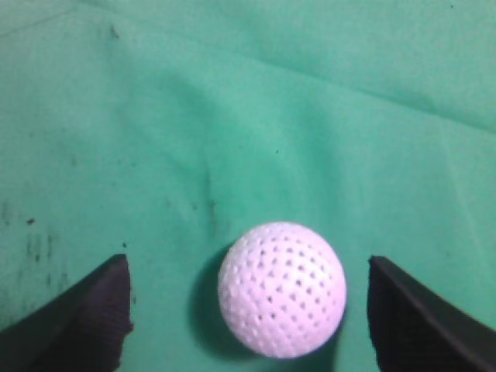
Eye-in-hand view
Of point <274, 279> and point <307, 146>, point <307, 146> is lower.
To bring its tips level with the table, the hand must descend 2.1 centimeters.
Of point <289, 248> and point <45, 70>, point <45, 70> is lower.
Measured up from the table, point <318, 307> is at 3.4 centimeters.
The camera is 14.3 centimeters above the table.
